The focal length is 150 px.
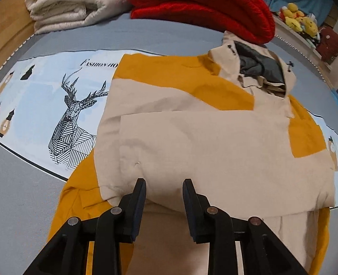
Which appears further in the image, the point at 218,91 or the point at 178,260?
the point at 218,91

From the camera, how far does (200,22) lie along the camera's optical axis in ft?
1.33

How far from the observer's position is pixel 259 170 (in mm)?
189

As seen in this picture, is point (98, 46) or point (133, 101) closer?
point (133, 101)

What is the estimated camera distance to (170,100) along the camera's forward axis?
8.00 inches

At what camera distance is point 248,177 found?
182 mm

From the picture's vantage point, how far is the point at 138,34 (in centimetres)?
34.3

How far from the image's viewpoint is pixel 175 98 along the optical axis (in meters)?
0.20

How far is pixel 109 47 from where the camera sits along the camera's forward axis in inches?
12.07

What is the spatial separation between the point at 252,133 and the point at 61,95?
36.3 cm

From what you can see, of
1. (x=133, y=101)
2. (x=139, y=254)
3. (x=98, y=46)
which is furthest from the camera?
(x=98, y=46)

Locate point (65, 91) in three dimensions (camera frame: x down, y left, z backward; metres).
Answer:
(-0.097, 0.209, -0.234)

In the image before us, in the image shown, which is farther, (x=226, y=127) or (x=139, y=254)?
(x=226, y=127)

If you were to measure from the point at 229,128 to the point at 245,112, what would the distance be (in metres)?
0.05

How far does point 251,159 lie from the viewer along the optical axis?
0.633 feet

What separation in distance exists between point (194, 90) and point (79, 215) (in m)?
0.24

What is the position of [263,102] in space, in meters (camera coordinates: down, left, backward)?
(-0.076, -0.201, -0.258)

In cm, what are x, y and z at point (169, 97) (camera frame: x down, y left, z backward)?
(-5.8, -0.1, -20.4)

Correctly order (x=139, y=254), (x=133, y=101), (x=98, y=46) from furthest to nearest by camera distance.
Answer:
(x=98, y=46) → (x=133, y=101) → (x=139, y=254)

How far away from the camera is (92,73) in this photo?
0.26 metres

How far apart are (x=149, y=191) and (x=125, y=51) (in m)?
0.32

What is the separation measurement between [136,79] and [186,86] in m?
0.08

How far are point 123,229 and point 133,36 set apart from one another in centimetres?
44.6
